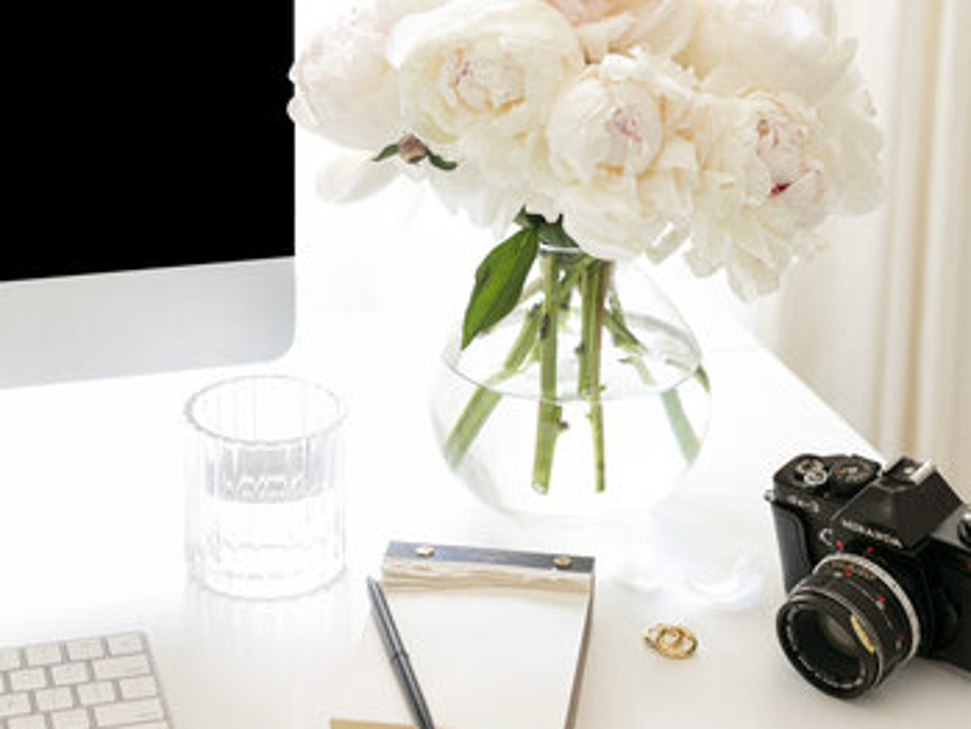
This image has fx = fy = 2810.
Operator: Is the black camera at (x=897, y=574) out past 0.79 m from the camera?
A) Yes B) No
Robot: A) Yes
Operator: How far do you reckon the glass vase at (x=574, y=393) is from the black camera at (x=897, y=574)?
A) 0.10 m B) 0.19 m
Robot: B) 0.19 m
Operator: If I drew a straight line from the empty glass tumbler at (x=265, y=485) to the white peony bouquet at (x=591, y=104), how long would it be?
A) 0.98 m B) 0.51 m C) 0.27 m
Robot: C) 0.27 m
